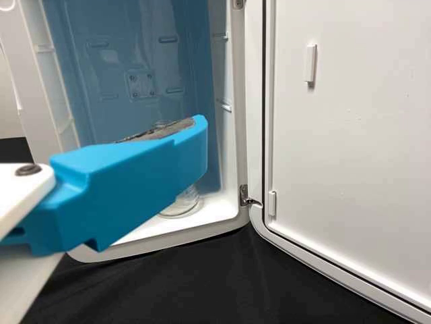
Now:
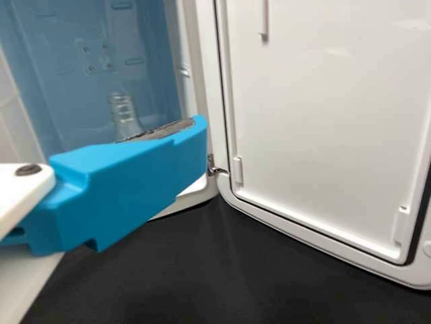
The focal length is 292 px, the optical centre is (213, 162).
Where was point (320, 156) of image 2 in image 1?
[360, 201]
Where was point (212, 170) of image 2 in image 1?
[245, 200]
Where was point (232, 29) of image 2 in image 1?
[279, 73]
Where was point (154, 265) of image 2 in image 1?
[186, 293]
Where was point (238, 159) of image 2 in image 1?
[272, 193]
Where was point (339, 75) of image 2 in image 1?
[386, 127]
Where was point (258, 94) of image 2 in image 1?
[300, 134]
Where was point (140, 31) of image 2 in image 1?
[182, 62]
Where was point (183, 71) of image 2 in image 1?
[225, 106]
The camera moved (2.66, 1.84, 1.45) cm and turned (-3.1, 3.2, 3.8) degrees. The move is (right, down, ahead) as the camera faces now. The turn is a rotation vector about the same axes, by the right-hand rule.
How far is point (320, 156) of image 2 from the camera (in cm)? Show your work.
Same point in image 1: (360, 201)
Lens distortion: small
Without the rotation = (360, 201) rotated by (3.1, -3.2, -3.8) degrees = (341, 175)
Parallax in x = 341 - 320 = 21 px
Pixels from centre = 341 - 213 = 128 px
Depth = (focal length * move right - pixels from centre * move ahead) / parallax = (292 * 2.66 - 128 * 1.45) / 21 = (776.72 - 185.6) / 21 = 591.12 / 21 = 28.1 cm
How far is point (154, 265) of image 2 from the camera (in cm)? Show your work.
Same point in image 1: (186, 293)
Lens distortion: small
Without the rotation = (186, 293) rotated by (3.1, -3.2, -3.8) degrees = (178, 277)
Parallax in x = 178 - 154 = 24 px
Pixels from centre = 178 - 213 = -35 px
Depth = (focal length * move right - pixels from centre * move ahead) / parallax = (292 * 2.66 - (-35) * 1.45) / 24 = (776.72 - (-50.75)) / 24 = 827.47 / 24 = 34.5 cm
